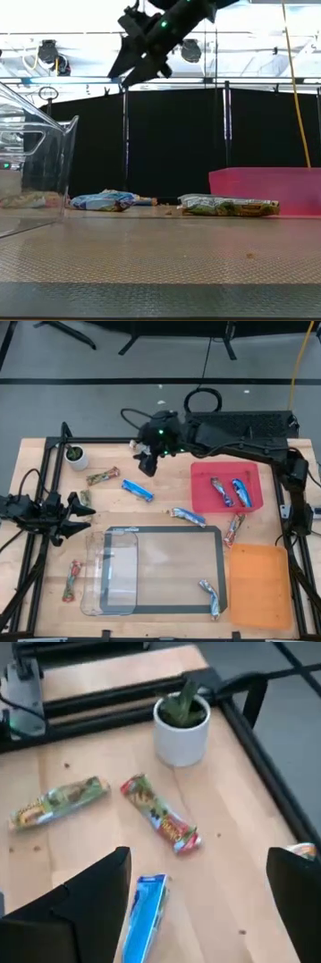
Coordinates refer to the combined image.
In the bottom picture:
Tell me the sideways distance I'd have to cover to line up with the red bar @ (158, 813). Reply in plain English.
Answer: Measured left/right from the fingertips, the red bar @ (158, 813) sits 2.7 centimetres to the left.
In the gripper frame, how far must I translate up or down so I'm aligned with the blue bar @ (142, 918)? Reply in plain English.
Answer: According to the wrist camera, the blue bar @ (142, 918) sits relative to the claw's center line at 15.7 centimetres down.
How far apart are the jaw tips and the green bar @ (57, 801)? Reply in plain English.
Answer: The green bar @ (57, 801) lies roughly 31.2 centimetres from the fingertips.
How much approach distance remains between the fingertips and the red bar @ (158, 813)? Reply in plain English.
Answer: Measured along the approach axis, the fingertips are short of the red bar @ (158, 813) by 24.7 centimetres.
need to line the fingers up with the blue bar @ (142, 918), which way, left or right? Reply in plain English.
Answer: From the hand's current position, the blue bar @ (142, 918) is to the left.
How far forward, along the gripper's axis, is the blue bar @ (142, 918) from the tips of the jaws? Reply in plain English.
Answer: Measured along the approach axis, the fingertips are short of the blue bar @ (142, 918) by 14.8 centimetres.
